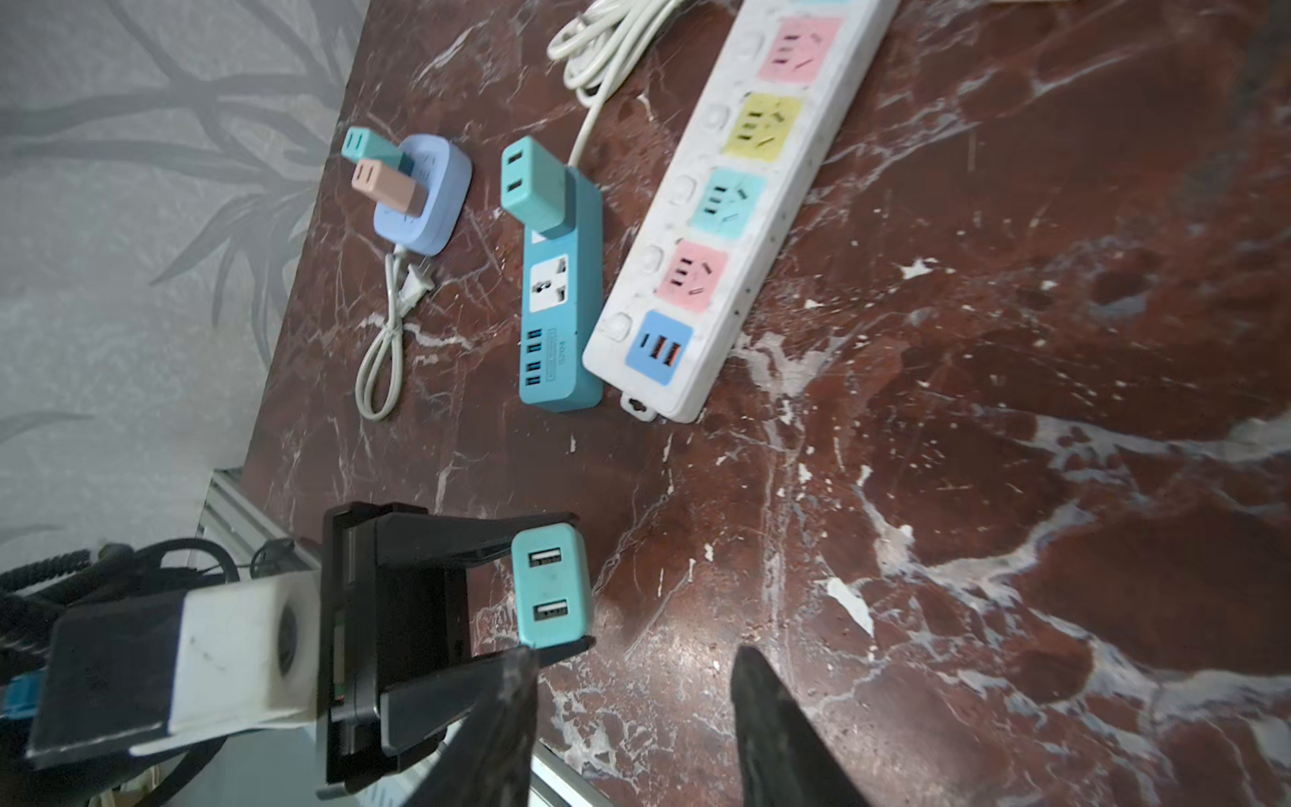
Q1. Rejecting the object shown higher in the frame, which of the teal plug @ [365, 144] or the teal USB charger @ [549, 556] would be chosen?
(a) the teal USB charger
(b) the teal plug
A1. (a) the teal USB charger

Q2. With x set to the teal plug's center column, would img[:, :x] contain the white power strip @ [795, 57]'s center?
(a) no
(b) yes
A2. (a) no

Q3. To tow the teal plug further from the centre of the photo, which side of it should the rope be tied to, left or right?
(a) right
(b) left
A3. (b) left

Q4. When pixel columns are numbered from the left, which object has the smaller column index, the white power strip or the teal USB charger?
(a) the teal USB charger
(b) the white power strip
A4. (a) the teal USB charger

Q5. With equal real widths, which would appear narrower in the image: the teal plug or the white power strip?
(a) the teal plug
(b) the white power strip
A5. (a) the teal plug

